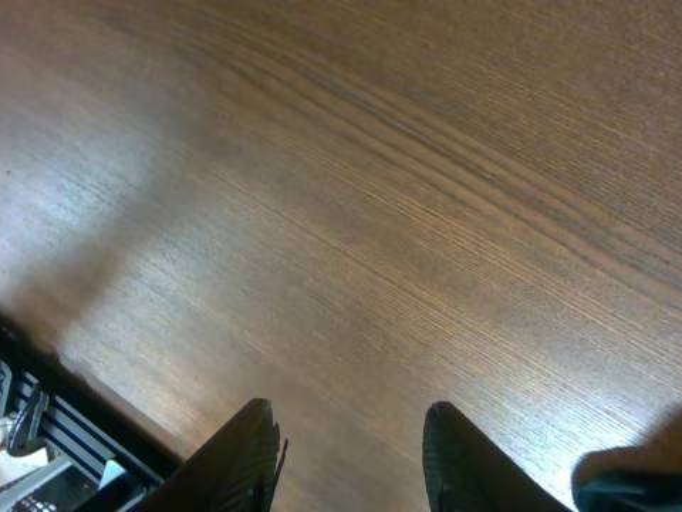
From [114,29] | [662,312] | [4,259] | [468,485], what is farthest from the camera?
[4,259]

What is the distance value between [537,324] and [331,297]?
136 millimetres

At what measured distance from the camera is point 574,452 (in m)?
0.285

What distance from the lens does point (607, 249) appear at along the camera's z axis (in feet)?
0.846

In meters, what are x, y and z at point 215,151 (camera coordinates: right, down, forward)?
(-0.092, -0.077, 0.340)

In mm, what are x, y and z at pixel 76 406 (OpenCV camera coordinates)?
(-246, 139, 429)

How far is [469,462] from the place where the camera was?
0.066 m

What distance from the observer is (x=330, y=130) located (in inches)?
11.99

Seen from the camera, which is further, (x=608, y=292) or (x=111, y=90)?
(x=111, y=90)

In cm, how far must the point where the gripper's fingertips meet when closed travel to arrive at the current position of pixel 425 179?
21.6

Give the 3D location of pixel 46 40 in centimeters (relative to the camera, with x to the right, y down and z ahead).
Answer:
(-24.3, -17.7, 37.9)

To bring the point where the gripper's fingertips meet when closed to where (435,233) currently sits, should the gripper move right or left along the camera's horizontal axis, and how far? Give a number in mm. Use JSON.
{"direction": "right", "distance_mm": 59}

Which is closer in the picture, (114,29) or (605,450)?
(605,450)

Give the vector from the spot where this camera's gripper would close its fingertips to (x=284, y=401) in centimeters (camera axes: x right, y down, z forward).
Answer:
(-4.5, 7.8, 26.4)

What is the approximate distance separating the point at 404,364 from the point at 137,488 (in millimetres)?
275

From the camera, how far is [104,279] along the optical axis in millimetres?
405

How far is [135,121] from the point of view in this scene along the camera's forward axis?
0.361 m

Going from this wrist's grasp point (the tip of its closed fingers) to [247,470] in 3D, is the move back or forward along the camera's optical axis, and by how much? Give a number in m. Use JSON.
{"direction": "back", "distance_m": 0.022}

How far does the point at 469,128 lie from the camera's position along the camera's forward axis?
0.273 metres

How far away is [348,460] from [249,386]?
0.096 m

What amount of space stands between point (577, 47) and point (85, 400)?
48.6 centimetres

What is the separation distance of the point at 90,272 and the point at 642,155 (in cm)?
42.4

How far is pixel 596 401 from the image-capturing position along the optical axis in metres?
0.275

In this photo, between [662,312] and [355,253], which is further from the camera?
[355,253]

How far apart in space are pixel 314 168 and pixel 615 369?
224 mm

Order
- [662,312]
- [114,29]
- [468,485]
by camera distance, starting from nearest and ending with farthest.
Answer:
1. [468,485]
2. [662,312]
3. [114,29]

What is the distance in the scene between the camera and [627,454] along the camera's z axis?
10.77 inches
